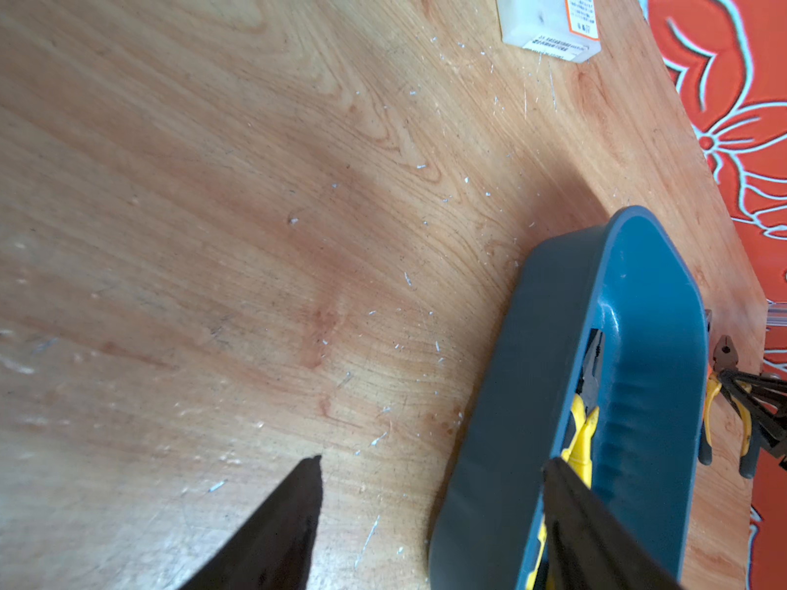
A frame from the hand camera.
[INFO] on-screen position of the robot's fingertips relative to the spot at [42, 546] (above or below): above
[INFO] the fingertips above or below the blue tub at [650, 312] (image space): below
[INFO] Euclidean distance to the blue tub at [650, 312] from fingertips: 24.9 centimetres
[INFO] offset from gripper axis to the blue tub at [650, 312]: right 17.9 centimetres, down 4.9 centimetres
